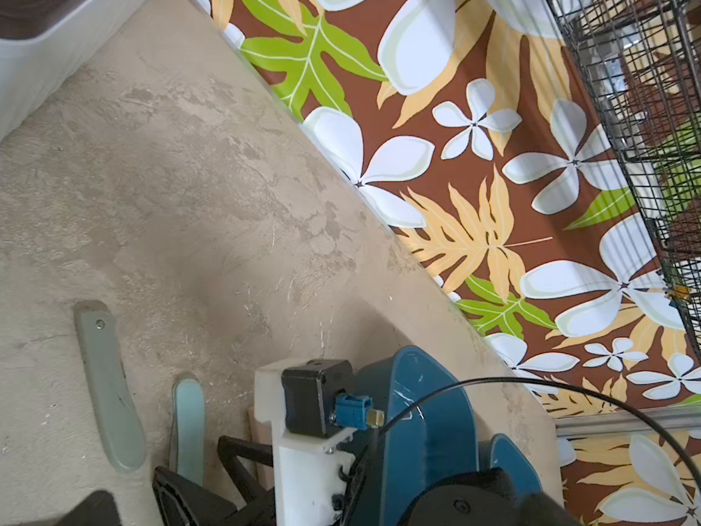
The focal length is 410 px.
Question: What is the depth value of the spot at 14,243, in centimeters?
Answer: 23.4

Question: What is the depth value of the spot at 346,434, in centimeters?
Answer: 19.9

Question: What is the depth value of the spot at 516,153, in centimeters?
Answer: 52.8

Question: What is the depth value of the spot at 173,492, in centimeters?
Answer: 22.6

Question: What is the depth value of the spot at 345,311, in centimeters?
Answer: 46.4

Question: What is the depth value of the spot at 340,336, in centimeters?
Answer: 44.3

